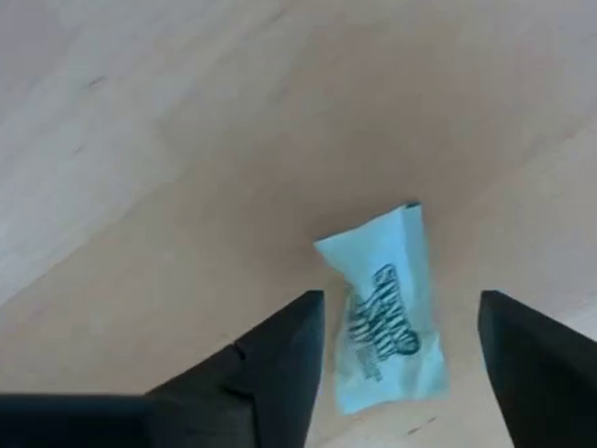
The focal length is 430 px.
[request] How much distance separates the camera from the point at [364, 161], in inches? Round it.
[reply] 4 in
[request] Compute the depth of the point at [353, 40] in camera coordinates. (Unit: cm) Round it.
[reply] 10 cm
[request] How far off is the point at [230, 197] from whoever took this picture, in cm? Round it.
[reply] 11 cm
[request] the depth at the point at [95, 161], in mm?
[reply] 112 mm
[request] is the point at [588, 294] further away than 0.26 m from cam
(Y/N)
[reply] N
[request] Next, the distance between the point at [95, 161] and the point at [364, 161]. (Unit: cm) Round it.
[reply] 7 cm
